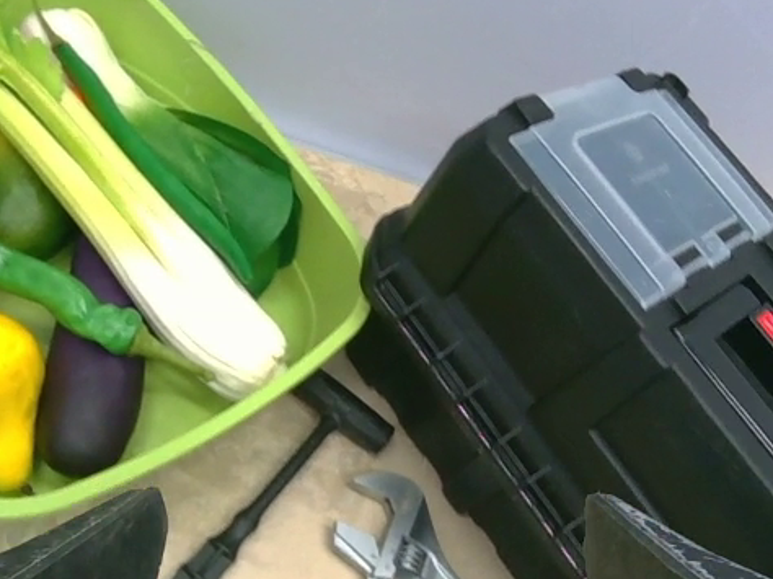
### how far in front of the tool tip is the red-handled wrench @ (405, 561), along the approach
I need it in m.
roughly 0.126 metres

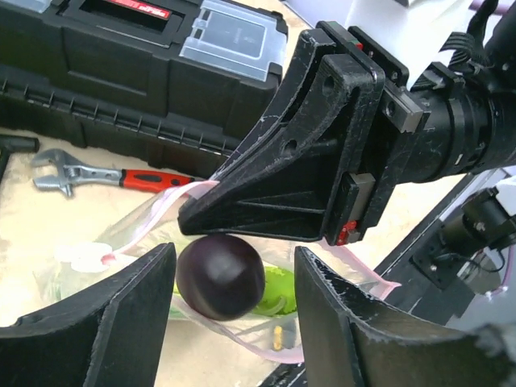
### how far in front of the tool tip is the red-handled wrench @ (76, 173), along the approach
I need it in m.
roughly 0.274 metres

